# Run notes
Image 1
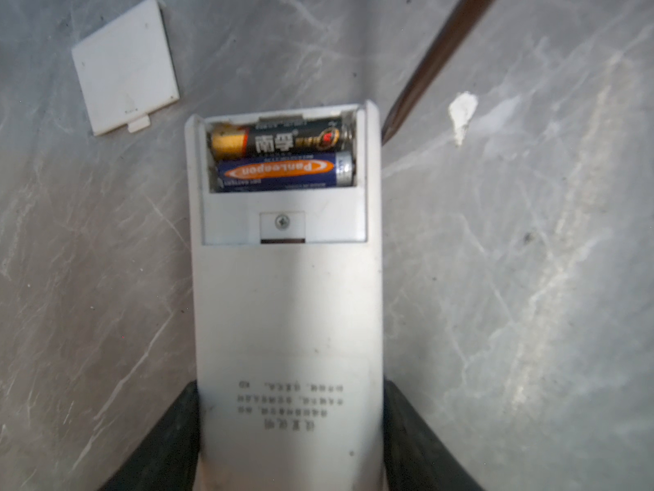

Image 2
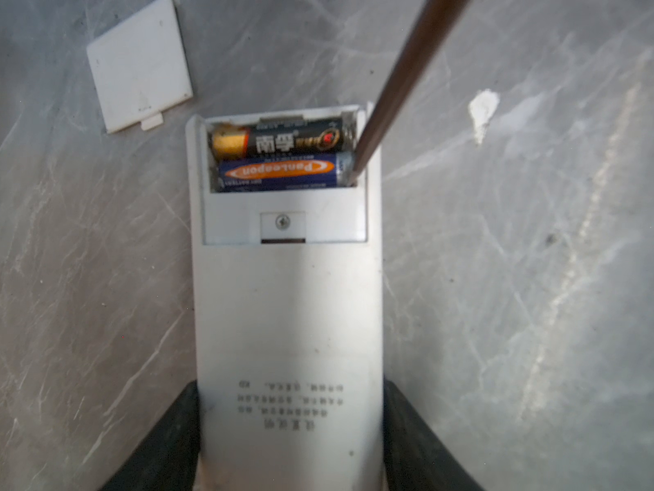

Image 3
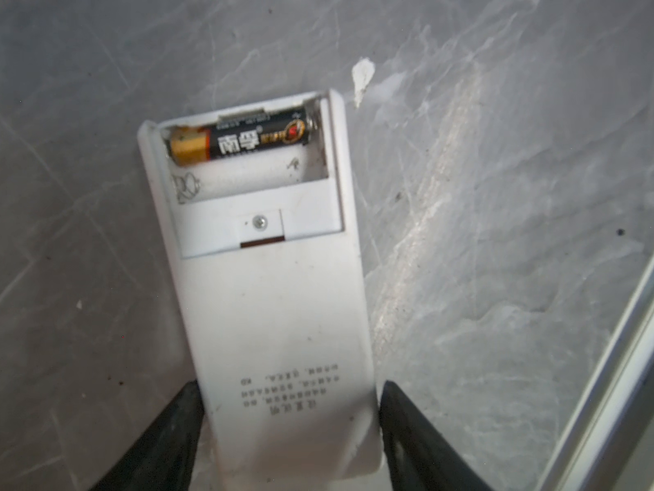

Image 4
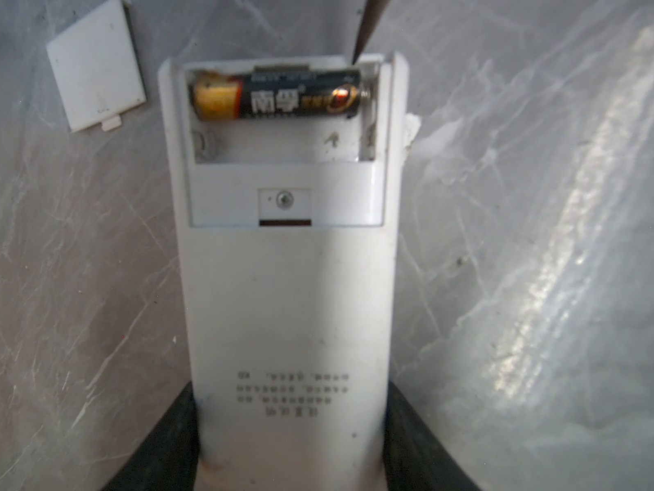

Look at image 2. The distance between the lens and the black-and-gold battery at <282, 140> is 8.2 centimetres.
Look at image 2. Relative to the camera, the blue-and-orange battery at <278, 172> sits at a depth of 8.2 centimetres.
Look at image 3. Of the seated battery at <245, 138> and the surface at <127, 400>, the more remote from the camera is the surface at <127, 400>.
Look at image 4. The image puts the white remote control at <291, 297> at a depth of 7.5 centimetres.
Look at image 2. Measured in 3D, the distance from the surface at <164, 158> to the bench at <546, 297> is 14.6 centimetres.
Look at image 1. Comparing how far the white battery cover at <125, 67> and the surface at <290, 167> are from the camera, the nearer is the surface at <290, 167>.
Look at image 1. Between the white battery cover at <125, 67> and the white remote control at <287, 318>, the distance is 12.0 centimetres.
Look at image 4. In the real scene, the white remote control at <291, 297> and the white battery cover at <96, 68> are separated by 12.8 centimetres, point to point.
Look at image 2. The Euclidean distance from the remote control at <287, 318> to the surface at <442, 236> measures 5.4 centimetres.
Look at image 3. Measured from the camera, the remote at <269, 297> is 8.2 centimetres away.
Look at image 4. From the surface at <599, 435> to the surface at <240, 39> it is 15.6 centimetres.
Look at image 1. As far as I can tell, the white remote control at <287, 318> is 8.1 centimetres from the camera.
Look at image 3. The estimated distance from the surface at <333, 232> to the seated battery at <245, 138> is 3.7 centimetres.
